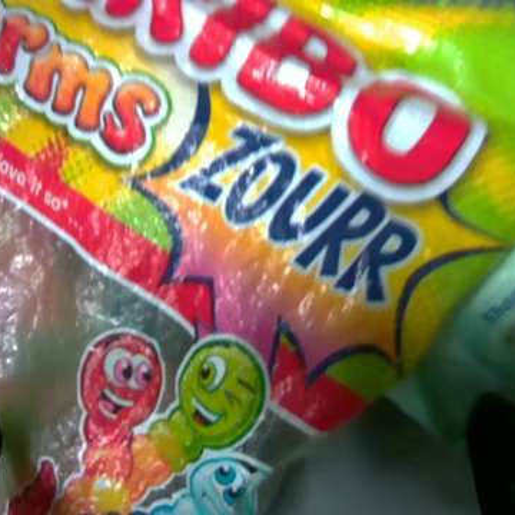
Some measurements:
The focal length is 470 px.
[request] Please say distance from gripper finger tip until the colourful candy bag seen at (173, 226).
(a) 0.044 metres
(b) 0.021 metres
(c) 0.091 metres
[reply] (a)
